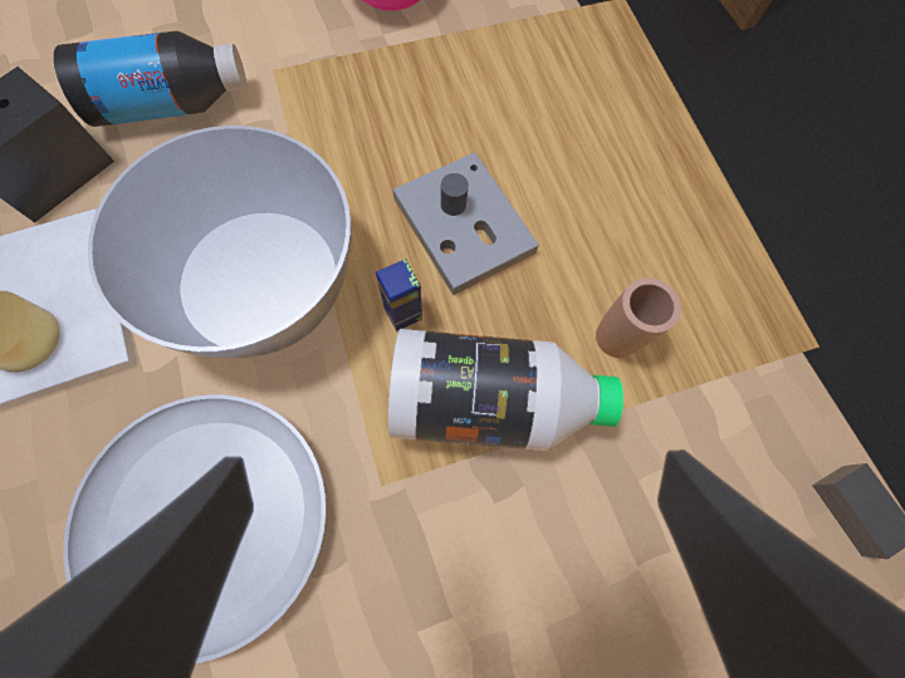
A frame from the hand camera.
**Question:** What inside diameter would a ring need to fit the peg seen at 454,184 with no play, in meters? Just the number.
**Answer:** 0.019

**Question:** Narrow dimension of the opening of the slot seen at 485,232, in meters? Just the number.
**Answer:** 0.011

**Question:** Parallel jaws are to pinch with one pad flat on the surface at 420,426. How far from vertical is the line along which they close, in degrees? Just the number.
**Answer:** 59

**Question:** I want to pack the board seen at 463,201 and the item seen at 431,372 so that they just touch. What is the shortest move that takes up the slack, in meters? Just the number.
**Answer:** 0.044

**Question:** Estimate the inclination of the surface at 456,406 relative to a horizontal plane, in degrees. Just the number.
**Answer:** 31

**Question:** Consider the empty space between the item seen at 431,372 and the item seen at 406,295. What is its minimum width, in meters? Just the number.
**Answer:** 0.013

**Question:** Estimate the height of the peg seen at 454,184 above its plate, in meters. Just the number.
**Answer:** 0.024

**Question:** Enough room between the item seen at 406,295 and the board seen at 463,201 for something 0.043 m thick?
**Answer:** No.

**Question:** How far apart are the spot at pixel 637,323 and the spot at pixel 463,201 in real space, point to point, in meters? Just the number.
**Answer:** 0.143

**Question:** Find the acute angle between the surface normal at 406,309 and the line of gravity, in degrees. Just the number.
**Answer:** 90

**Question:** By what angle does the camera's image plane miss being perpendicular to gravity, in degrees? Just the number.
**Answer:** 19

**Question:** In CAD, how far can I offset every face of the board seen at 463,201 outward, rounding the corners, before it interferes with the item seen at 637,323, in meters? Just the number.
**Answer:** 0.067

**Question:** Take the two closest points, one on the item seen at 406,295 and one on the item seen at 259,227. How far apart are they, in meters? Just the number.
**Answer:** 0.017

